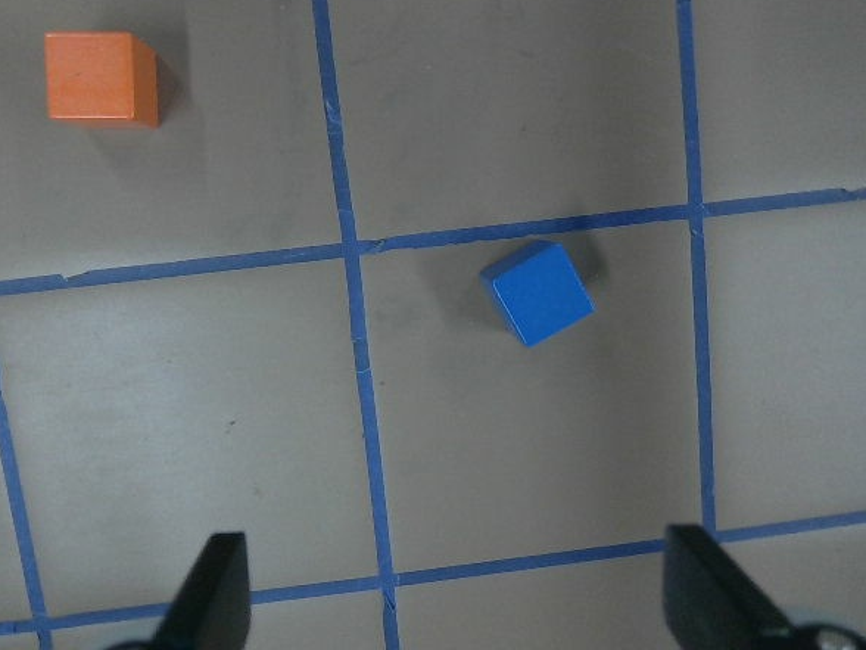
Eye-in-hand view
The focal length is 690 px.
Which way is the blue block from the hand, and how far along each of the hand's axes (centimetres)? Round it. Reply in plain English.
Looks like 7 cm to the right, 3 cm up and 26 cm forward.
